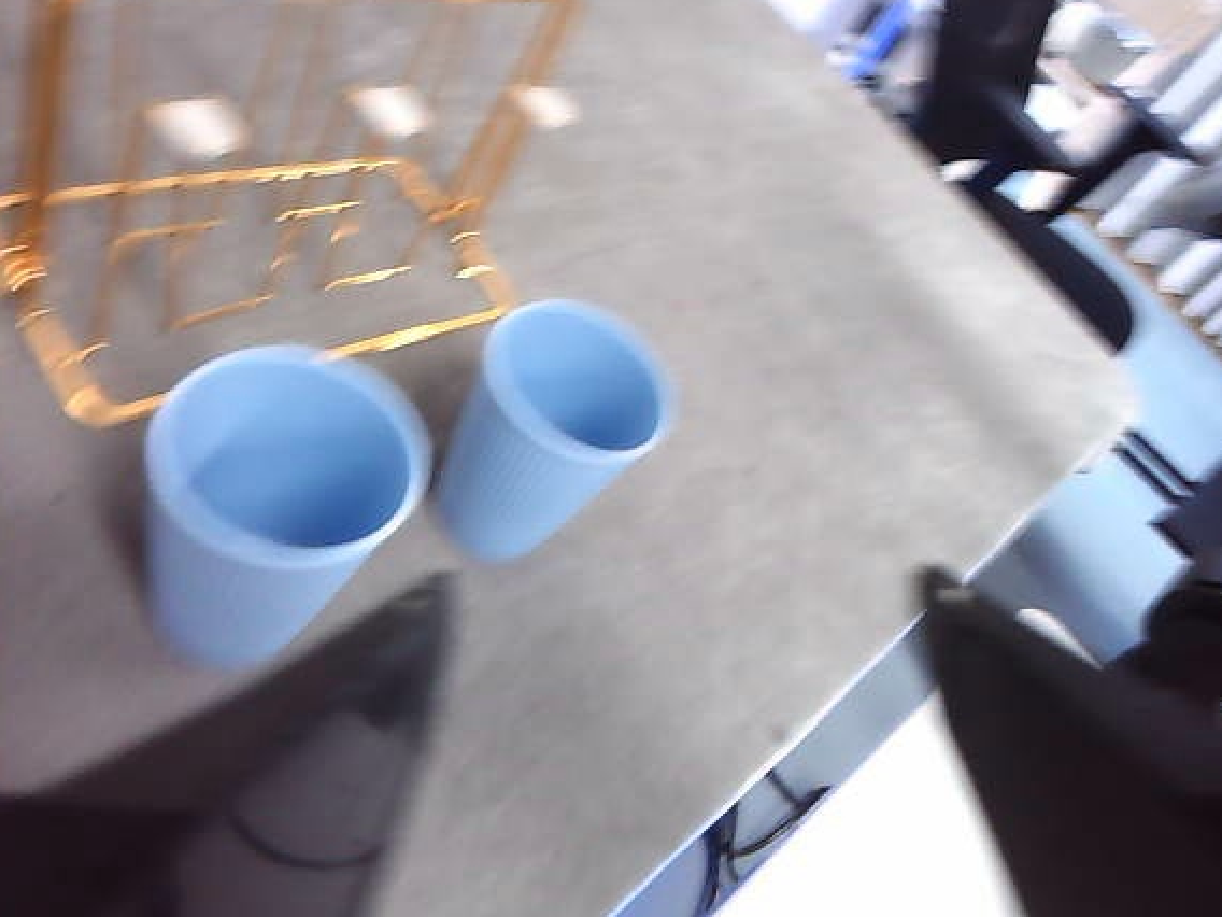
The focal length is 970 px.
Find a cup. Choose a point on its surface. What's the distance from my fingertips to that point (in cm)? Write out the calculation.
Where the fingertips would meet: pixel (684, 601), depth: about 13.3 cm
Cup: pixel (285, 450), depth: about 37.1 cm
Forward = object depth - fingertip depth = 37.1 - 13.3 = 23.8 cm
Right of the fingertips: about -15.1 cm
Down from the fingertips: about -0.9 cm
Distance = sqrt(forward^2 + right^2 + down^2) = sqrt(23.8^2 + (-15.1)^2 + (-0.9)^2) = 28.2 cm
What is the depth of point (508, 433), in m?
0.40
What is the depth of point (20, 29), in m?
0.51
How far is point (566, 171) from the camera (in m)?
0.68
